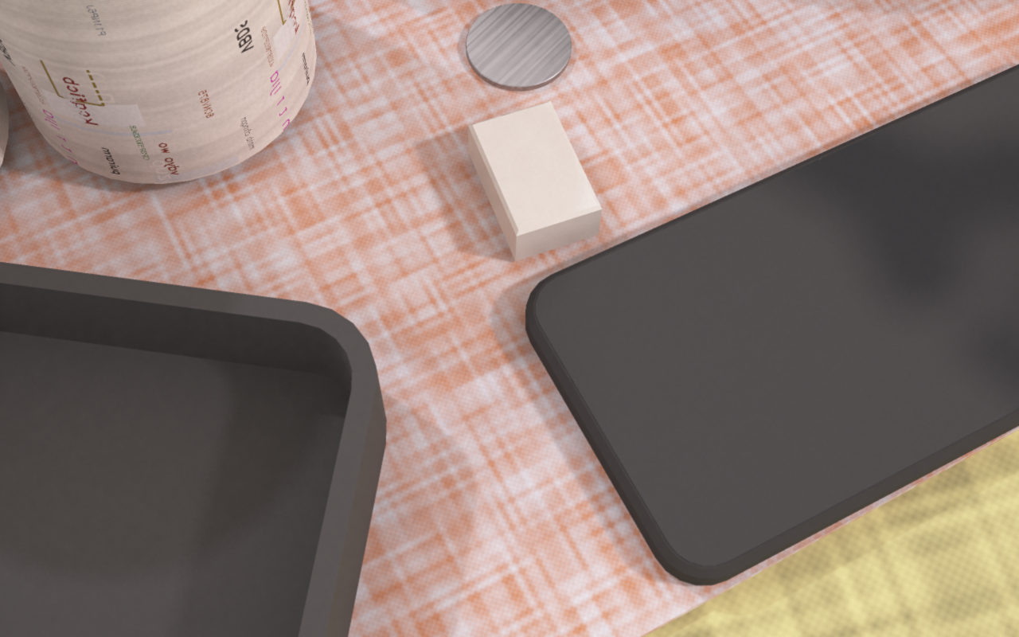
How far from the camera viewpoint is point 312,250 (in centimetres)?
27.3

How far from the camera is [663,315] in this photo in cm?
25.7

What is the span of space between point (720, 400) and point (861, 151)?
0.230ft

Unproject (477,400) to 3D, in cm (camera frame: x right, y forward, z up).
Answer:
(-0.7, 25.7, -1.7)

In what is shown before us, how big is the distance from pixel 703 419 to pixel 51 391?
132 mm

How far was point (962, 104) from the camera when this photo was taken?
0.928 feet

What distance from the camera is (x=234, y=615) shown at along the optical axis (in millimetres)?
233

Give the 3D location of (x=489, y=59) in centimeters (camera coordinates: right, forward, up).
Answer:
(-0.5, 29.5, 6.1)

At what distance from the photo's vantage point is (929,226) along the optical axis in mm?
268

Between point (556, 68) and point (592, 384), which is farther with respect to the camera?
point (556, 68)

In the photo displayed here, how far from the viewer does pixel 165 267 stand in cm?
27.0

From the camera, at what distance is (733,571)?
0.770 feet

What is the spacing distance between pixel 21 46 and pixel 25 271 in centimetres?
4.3

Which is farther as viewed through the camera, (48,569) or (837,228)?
(837,228)

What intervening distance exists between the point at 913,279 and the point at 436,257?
102 millimetres

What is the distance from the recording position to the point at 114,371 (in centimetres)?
25.6

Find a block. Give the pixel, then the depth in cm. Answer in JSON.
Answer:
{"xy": [533, 181], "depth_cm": 26.7}

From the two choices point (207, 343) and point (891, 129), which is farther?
point (891, 129)
